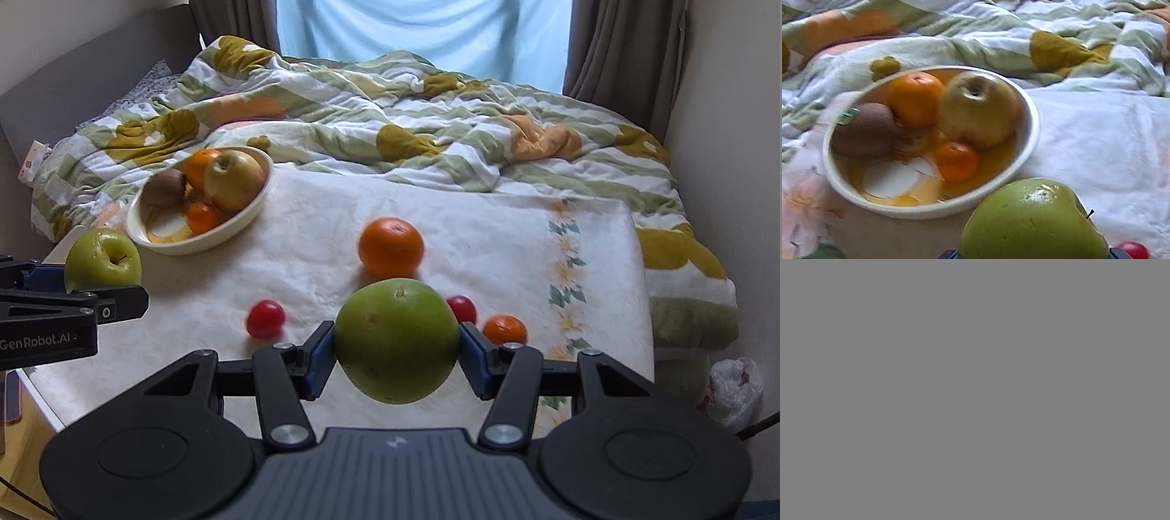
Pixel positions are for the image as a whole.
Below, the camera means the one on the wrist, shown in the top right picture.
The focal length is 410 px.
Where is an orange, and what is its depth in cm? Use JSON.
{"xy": [916, 97], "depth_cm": 36.1}
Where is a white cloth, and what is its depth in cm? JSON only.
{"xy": [1116, 133], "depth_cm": 39.1}
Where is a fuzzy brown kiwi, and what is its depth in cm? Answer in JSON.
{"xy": [864, 133], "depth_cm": 32.9}
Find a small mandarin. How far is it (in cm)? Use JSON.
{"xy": [955, 161], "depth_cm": 32.1}
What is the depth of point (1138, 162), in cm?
36.4
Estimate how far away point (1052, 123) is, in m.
0.40
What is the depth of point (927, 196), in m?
0.33
